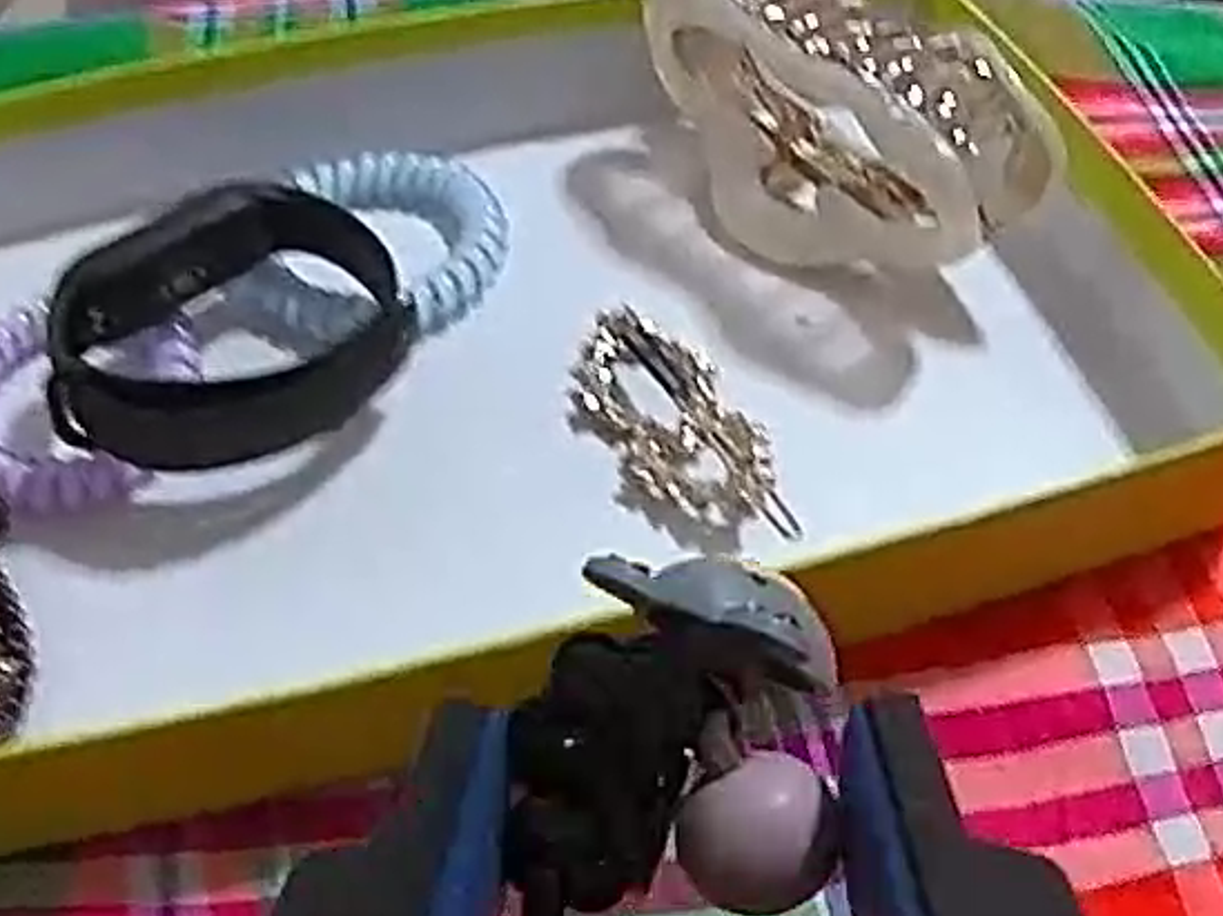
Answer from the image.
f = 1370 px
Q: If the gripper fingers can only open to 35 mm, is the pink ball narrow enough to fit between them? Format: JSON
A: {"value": true}
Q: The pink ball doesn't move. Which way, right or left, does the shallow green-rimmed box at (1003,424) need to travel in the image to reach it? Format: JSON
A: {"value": "left"}
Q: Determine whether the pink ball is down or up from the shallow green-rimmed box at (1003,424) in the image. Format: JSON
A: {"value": "down"}
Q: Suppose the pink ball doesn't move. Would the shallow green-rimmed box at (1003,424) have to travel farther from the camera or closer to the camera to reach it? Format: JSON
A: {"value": "closer"}
